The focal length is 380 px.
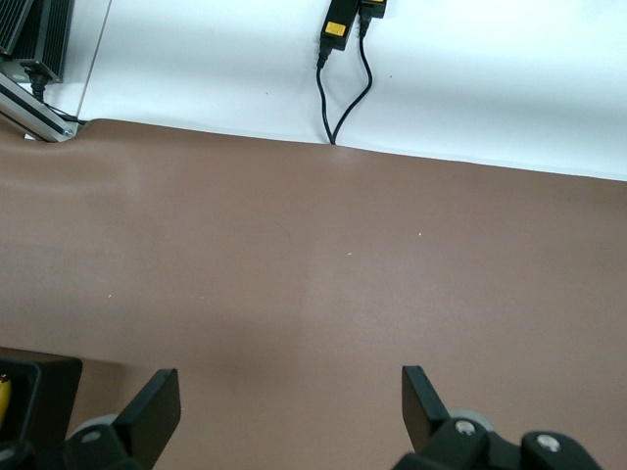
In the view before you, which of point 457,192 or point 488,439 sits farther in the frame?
point 457,192

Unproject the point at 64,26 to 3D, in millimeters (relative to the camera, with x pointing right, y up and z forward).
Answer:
(-432, 360, 645)

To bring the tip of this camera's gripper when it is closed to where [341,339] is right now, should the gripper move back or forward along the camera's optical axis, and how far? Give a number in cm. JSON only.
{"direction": "forward", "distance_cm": 38.8}

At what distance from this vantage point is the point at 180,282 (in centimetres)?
56.7

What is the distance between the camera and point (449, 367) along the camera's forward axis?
1.785 ft

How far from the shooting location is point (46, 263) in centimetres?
57.2

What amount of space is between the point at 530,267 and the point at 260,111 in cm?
49.5

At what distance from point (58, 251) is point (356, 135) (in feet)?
1.639

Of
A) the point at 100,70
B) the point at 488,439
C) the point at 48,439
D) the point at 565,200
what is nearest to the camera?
the point at 488,439

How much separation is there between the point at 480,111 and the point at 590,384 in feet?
1.466

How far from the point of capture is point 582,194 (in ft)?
1.959

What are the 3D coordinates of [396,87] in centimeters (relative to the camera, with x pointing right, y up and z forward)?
(13.5, 25.1, 63.7)

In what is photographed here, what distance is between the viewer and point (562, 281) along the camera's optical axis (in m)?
0.569

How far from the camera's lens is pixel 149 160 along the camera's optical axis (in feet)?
1.983

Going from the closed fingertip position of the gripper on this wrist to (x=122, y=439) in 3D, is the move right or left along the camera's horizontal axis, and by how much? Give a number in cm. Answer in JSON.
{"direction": "left", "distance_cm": 4.6}

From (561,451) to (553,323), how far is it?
555 mm

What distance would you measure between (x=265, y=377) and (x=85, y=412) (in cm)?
25.8

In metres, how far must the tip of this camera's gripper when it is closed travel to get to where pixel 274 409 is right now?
0.415

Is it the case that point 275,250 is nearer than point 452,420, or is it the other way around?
point 452,420

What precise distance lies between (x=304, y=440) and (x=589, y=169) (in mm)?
608

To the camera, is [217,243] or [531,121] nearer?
[217,243]

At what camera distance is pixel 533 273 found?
572mm

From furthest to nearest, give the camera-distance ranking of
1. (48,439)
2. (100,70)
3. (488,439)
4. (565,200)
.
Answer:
1. (100,70)
2. (565,200)
3. (48,439)
4. (488,439)

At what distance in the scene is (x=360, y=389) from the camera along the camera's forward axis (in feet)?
1.765

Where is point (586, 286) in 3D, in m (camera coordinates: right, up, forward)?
(0.409, -0.075, 0.567)

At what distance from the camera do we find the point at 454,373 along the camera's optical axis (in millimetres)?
542

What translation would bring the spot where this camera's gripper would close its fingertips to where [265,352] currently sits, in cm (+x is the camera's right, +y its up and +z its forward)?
(-6.3, -10.9, 38.4)
